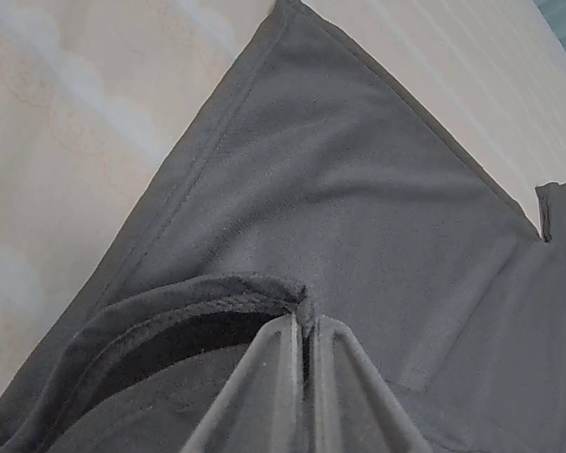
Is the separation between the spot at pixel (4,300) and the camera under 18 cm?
yes
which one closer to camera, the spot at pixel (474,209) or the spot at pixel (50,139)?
the spot at pixel (50,139)
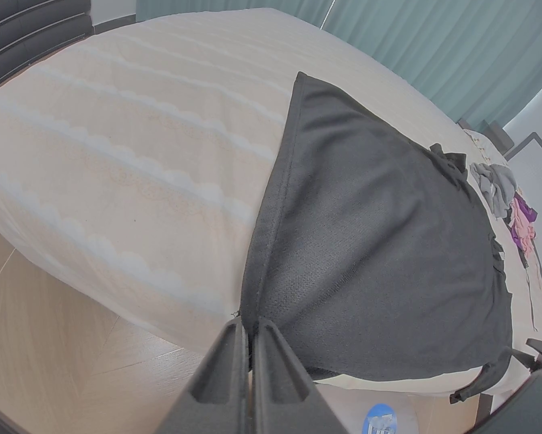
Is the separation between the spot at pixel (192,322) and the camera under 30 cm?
yes
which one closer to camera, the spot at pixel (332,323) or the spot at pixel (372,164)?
the spot at pixel (332,323)
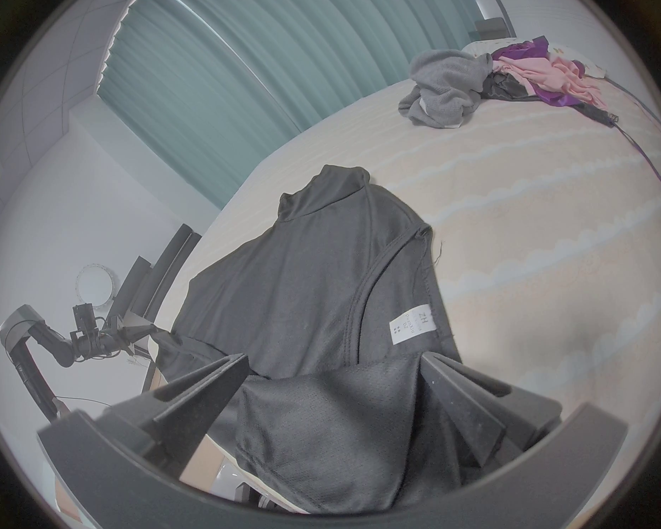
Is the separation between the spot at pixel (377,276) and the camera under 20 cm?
yes
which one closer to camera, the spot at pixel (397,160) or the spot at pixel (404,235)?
the spot at pixel (404,235)
